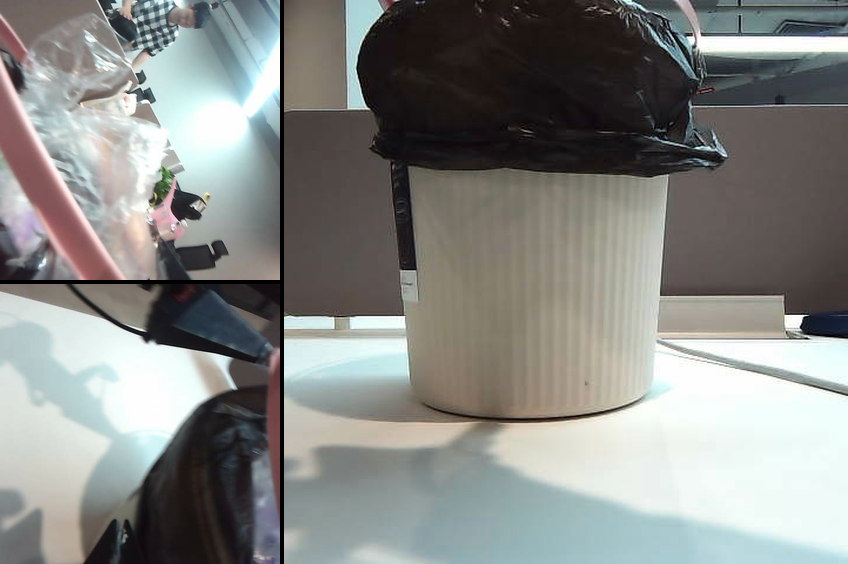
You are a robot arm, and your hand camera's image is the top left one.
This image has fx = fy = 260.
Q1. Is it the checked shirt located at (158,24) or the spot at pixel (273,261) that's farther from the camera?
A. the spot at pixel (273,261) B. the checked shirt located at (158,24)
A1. A. the spot at pixel (273,261)

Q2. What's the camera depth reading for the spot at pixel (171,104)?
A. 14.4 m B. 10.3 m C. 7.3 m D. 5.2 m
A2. D. 5.2 m

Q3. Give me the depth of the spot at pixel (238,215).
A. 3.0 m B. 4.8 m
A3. B. 4.8 m

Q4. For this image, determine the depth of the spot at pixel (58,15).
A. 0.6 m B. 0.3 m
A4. A. 0.6 m

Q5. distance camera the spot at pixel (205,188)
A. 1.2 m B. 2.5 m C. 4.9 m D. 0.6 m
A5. C. 4.9 m

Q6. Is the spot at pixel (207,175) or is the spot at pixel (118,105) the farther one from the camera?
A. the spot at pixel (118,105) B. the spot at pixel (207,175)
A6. B. the spot at pixel (207,175)

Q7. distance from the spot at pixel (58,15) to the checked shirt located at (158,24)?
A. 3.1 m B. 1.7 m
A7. B. 1.7 m

